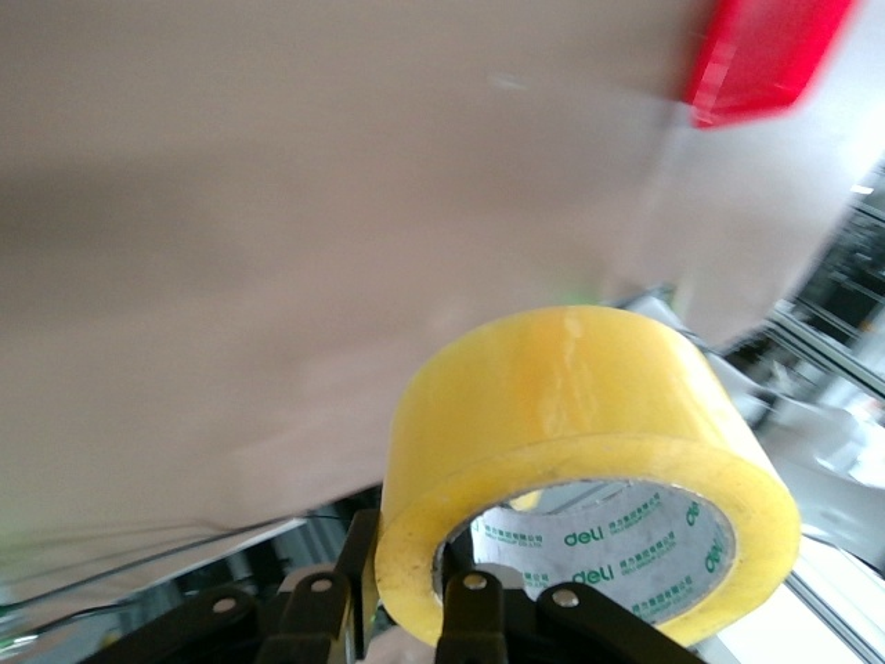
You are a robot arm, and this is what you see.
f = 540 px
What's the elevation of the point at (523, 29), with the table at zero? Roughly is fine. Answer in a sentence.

Measured up from the table, the point at (523, 29) is at 0 mm.

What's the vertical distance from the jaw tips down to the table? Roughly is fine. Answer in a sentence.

The fingertips are 371 mm off the table.

